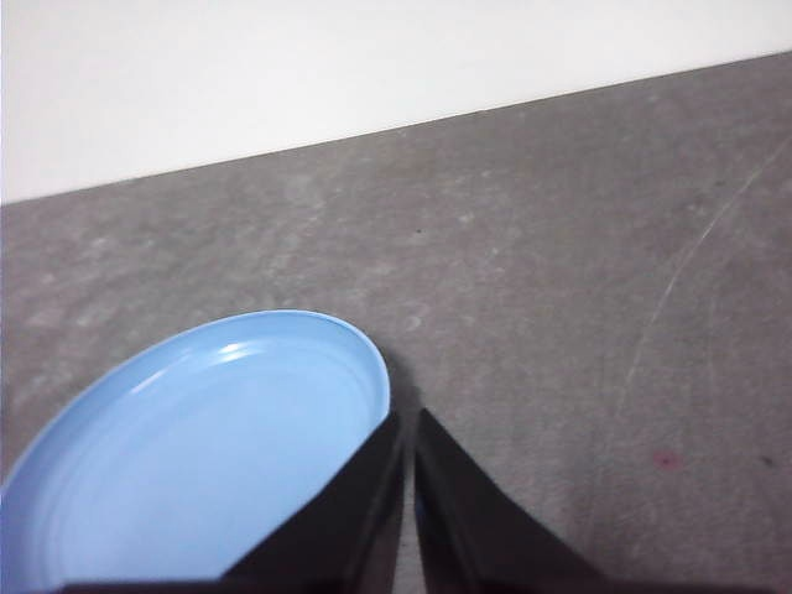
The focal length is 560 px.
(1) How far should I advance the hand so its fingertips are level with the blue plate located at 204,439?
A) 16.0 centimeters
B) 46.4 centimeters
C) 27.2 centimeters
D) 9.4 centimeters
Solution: A
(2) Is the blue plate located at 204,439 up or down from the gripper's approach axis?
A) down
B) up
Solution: A
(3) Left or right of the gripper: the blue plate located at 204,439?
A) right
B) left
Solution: B
